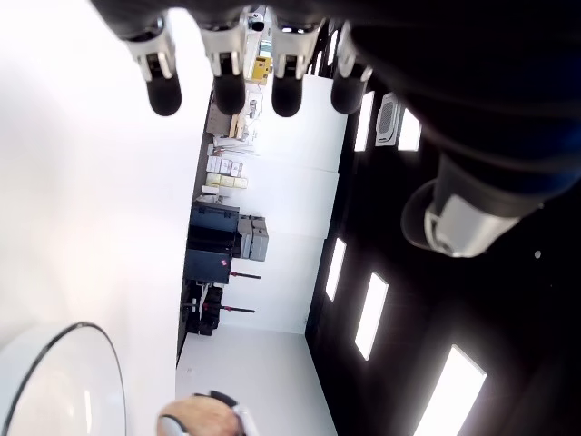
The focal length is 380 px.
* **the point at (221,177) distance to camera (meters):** 3.80
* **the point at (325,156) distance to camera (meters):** 4.06
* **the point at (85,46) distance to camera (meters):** 0.15
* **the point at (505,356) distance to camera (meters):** 2.13
